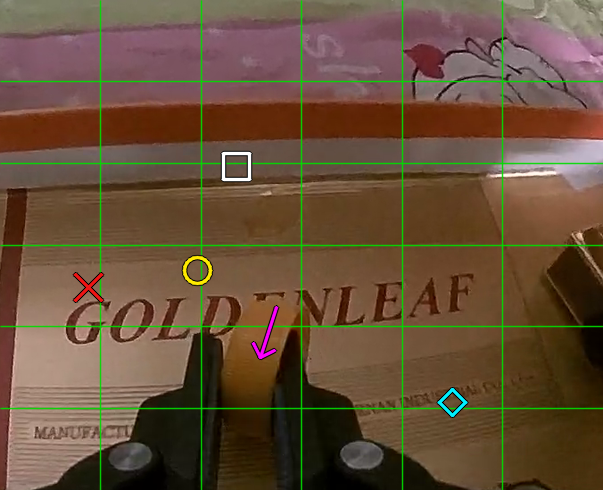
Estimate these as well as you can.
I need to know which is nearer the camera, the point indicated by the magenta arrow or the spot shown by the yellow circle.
point indicated by the magenta arrow
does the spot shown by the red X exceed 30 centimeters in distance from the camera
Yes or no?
no
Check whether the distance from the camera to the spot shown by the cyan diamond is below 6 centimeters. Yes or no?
no
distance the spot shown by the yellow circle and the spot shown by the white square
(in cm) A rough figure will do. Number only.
3
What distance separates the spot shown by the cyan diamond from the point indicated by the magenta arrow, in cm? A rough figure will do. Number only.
6
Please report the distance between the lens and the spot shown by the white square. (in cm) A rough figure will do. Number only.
15
